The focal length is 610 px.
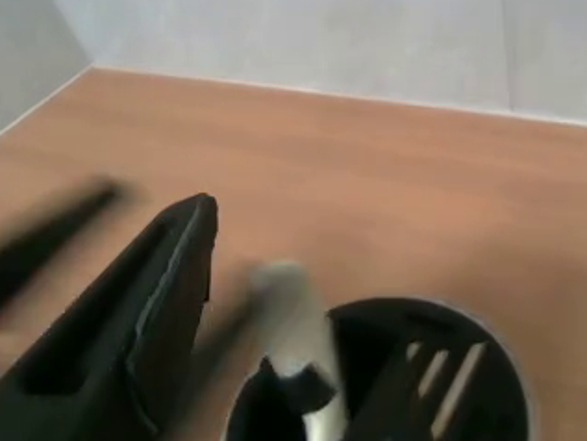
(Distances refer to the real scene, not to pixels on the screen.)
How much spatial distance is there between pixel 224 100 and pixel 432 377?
0.74 metres

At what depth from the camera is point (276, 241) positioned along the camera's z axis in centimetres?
72.7

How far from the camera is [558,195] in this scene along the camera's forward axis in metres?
0.62

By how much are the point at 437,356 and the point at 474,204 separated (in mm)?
396

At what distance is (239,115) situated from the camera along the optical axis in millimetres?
929

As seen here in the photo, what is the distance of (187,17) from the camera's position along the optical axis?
3.047 feet

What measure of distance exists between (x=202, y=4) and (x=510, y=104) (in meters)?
0.46

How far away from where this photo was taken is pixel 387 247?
662 millimetres

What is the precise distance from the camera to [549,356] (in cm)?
49.2

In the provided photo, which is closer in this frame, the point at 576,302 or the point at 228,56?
the point at 576,302

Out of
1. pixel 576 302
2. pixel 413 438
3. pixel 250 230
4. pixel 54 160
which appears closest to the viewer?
pixel 413 438

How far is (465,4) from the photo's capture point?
63.7 centimetres

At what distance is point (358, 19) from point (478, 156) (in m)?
0.23

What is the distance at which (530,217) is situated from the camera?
61.8cm

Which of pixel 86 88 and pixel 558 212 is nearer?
pixel 558 212

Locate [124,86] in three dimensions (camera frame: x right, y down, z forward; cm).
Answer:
(-28.3, -23.1, 111.1)

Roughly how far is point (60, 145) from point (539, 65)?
0.79m

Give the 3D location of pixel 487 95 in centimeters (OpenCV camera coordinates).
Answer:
(23.5, -15.2, 70.6)

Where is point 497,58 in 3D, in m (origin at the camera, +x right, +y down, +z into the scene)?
(0.232, -0.186, 0.663)

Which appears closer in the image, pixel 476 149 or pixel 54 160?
pixel 476 149

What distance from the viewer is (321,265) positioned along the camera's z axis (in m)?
0.67

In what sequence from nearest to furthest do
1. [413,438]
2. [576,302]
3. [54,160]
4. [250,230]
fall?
[413,438]
[576,302]
[250,230]
[54,160]

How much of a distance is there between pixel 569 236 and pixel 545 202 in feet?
0.18
